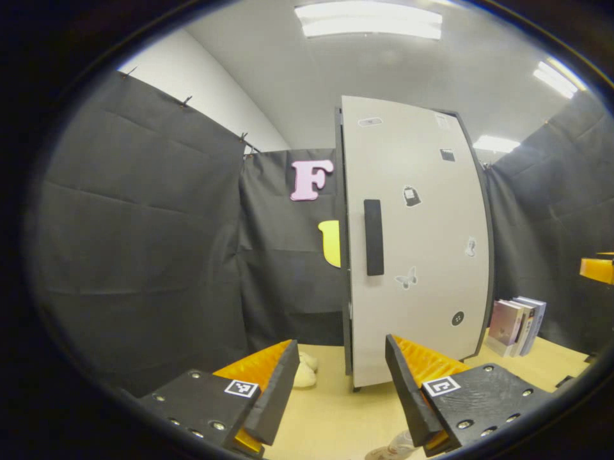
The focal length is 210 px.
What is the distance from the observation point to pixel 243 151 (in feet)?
4.71

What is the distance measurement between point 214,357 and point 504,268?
1.81 meters

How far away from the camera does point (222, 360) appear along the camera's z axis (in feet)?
2.80

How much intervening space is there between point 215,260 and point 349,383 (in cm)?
94.3

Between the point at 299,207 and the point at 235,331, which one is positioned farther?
the point at 299,207

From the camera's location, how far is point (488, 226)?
349 mm

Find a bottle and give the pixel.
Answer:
(392, 446)

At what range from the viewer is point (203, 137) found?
1025 mm

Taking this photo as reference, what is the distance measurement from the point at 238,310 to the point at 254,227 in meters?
0.60

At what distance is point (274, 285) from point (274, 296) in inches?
2.77

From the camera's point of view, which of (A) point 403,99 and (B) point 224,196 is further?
(A) point 403,99

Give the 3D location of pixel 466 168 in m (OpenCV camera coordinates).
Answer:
(0.385, -0.177, 0.369)

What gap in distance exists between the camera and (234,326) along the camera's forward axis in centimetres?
103.5

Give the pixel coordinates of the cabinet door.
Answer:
(416,243)

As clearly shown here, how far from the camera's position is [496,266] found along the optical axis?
2.793 feet

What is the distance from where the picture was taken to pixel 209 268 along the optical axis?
100.7 cm

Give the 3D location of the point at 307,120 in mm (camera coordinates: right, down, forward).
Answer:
(-53, -1871, 2681)

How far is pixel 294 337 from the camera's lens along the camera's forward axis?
110.6cm

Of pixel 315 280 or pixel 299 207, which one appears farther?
pixel 299 207
